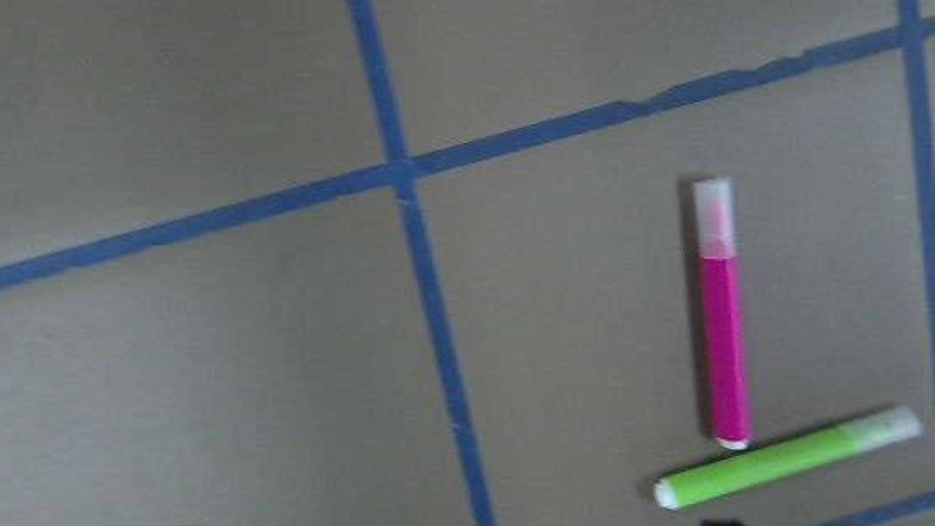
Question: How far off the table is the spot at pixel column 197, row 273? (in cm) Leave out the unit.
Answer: 0.0

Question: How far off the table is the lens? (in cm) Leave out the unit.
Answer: 35.1

